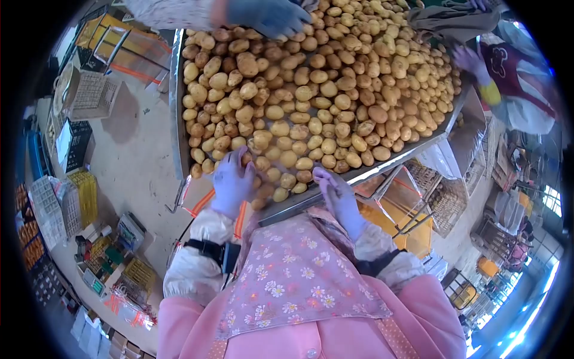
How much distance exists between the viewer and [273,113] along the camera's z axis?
1.389ft

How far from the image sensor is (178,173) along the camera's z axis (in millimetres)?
406

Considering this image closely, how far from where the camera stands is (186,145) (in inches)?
16.87

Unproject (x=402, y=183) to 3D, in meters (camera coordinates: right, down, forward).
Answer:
(0.578, -0.038, 0.867)

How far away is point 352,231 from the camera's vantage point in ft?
1.246

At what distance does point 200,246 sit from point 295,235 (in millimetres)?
192

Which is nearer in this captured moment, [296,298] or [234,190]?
[296,298]

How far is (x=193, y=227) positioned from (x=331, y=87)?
0.450 meters

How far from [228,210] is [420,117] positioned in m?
0.609

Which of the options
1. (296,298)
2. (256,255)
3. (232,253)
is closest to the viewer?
(296,298)

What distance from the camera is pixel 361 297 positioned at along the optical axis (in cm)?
21.2

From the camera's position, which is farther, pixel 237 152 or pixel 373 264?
pixel 237 152

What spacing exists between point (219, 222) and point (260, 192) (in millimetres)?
181

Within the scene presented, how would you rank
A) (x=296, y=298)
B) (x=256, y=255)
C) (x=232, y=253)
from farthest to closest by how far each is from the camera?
(x=232, y=253) > (x=256, y=255) > (x=296, y=298)

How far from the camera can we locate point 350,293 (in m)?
0.214

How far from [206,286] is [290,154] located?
37.0 centimetres

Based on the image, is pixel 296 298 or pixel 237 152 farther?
pixel 237 152

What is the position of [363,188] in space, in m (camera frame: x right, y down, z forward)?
(0.432, -0.008, 1.111)

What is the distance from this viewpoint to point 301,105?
42.7cm

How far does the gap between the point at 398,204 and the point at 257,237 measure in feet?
2.682

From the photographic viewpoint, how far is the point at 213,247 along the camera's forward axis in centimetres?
32.9

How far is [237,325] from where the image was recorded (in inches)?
6.74

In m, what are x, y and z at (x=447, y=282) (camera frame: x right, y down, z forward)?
(2.557, 1.549, 1.961)
